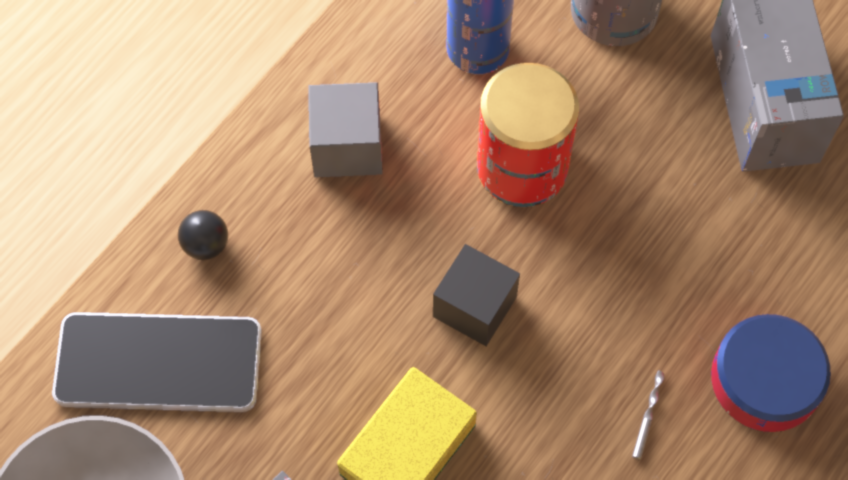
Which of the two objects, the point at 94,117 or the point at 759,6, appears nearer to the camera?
the point at 759,6

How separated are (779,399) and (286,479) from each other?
36.8cm

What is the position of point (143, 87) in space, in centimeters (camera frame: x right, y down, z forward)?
(-36.3, -19.7, 200.6)

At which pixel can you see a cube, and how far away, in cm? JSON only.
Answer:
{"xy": [345, 129], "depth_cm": 121.8}

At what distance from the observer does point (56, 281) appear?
1.90 metres

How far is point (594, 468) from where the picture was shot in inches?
45.82

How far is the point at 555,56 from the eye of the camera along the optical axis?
1.31 metres

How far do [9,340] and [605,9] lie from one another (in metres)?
0.94

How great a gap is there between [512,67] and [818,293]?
0.989ft

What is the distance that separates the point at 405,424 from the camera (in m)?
1.15

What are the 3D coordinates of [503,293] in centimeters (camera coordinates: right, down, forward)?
(6.0, 4.0, 116.9)

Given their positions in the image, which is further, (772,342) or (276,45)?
(276,45)

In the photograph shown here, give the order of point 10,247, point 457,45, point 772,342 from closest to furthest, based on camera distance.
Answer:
point 772,342 < point 457,45 < point 10,247

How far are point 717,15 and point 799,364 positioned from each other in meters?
0.31

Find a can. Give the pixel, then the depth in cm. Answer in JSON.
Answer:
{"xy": [770, 373], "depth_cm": 115.7}

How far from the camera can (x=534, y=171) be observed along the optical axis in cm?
118.8

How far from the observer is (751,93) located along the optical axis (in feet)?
3.96

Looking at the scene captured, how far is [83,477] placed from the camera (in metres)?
1.16

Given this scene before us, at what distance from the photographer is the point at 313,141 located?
1.21 meters
